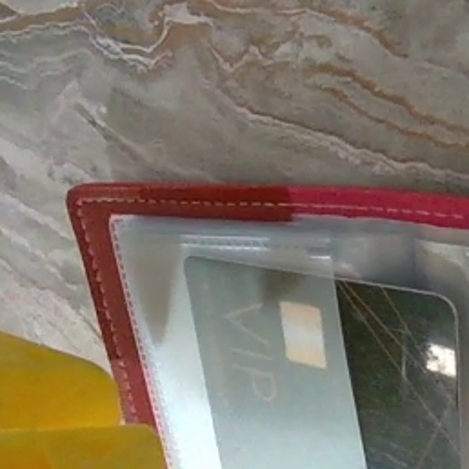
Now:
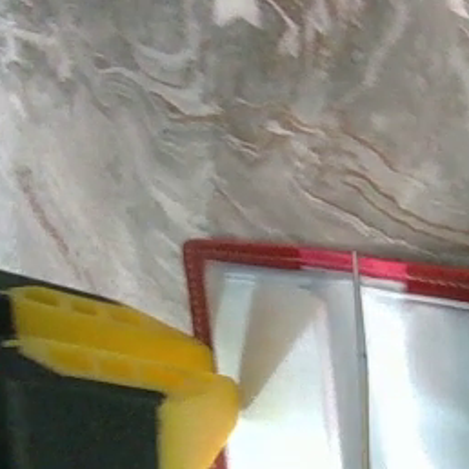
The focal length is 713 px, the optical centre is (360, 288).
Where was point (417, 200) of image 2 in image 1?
[447, 99]
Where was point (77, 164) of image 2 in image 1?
out of view
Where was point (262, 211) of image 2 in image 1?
[169, 146]
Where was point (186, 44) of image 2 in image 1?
out of view
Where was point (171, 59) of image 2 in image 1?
out of view
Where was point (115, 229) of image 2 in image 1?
out of view
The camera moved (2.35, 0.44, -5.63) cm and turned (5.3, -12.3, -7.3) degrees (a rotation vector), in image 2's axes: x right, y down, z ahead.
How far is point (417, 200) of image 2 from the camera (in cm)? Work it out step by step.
In image 1: (447, 99)
Lens distortion: small
With the camera's turn undone = (447, 99) rotated by (-5.3, 12.3, 7.3) degrees = (626, 183)
Shift in x = 626 - 417 = 209 px
Pixels from centre = 626 - 360 = 266 px
Depth = (focal length * move right - pixels from centre * move ahead) / shift = (713 * 2.35 - 266 * (-5.63)) / 209 = (1675.55 - (-1497.58)) / 209 = 3173.13 / 209 = 15.2 cm
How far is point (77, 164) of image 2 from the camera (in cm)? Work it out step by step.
In image 1: out of view, so can't triangulate
Depth by eye ~ 29.7 cm
